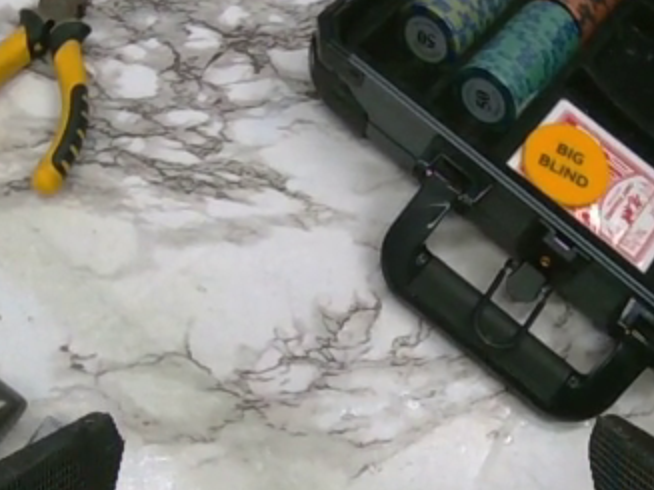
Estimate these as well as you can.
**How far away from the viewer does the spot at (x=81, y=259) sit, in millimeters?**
372 mm

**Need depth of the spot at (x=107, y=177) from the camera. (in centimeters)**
39.3 cm

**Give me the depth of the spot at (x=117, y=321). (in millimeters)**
362 mm

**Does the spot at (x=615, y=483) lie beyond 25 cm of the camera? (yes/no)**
no

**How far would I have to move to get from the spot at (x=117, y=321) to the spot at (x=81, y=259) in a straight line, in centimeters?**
3.5 cm

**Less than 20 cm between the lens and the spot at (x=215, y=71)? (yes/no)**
no

